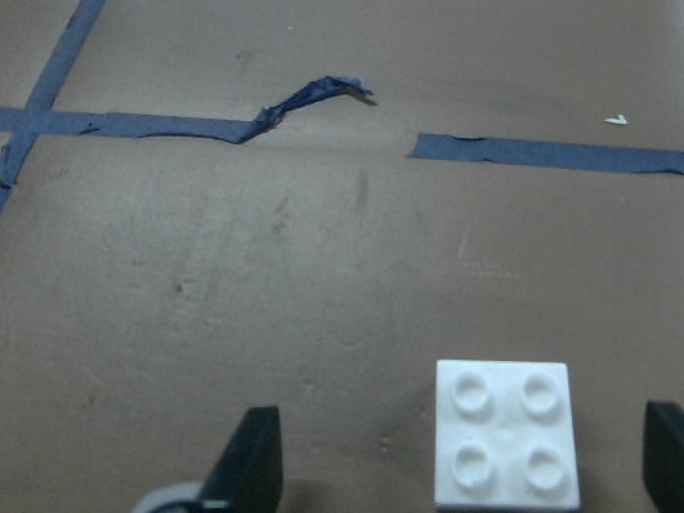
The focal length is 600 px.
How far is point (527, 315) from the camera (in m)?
0.172
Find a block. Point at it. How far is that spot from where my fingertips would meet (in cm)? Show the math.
Where the fingertips would meet: at (460, 423), depth ~ 16.0 cm
Block: at (505, 442), depth ~ 13.7 cm
Forward = object depth - fingertip depth = 13.7 - 16.0 = -2.3 cm
Right of the fingertips ~ 0.9 cm
Down from the fingertips ~ -0.4 cm
Distance = sqrt(forward**2 + right**2 + down**2) = sqrt((-2.3)**2 + 0.9**2 + (-0.4)**2) = 2.5 cm
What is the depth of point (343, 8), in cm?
23.5
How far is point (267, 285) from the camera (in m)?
0.177
